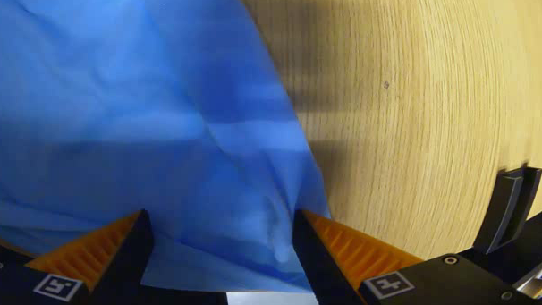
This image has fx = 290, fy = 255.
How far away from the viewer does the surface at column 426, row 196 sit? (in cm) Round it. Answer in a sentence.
Along the camera's viewing axis, the surface at column 426, row 196 is 15 cm out.
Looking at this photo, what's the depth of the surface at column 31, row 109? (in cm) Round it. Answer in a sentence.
From the lens, the surface at column 31, row 109 is about 11 cm away.
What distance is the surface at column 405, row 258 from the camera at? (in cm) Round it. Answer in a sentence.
Along the camera's viewing axis, the surface at column 405, row 258 is 10 cm out.
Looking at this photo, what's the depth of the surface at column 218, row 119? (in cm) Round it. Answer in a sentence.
In this image, the depth of the surface at column 218, row 119 is roughly 12 cm.
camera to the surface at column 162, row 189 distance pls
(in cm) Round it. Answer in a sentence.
The surface at column 162, row 189 lies at roughly 13 cm from the camera.
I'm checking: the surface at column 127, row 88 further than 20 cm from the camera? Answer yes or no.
No.
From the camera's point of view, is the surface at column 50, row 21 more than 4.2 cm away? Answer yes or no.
Yes.
